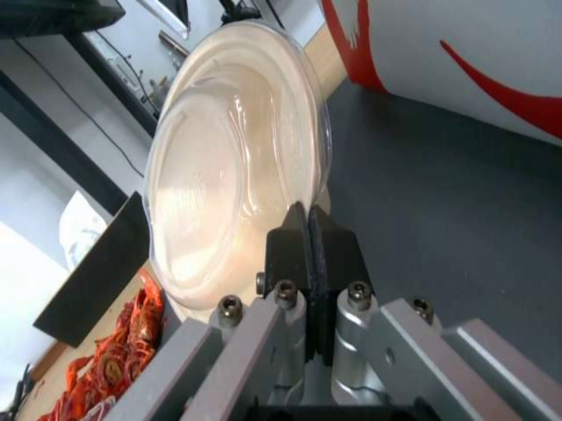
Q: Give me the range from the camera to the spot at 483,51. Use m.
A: 0.113 meters
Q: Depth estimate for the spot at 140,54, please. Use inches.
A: 89.8 inches
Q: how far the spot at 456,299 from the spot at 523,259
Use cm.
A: 2.8 centimeters
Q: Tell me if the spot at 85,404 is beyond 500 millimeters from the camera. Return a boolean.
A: False
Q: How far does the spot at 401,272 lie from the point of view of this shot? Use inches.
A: 6.0 inches
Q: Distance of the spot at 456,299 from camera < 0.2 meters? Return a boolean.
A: True
